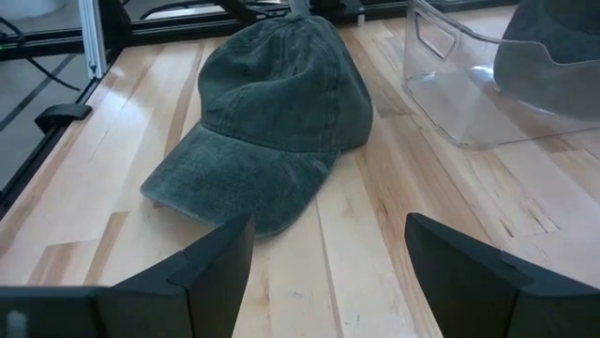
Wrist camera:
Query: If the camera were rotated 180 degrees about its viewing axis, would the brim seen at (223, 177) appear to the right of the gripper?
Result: Yes.
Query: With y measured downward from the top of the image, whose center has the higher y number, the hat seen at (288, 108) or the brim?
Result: The brim.
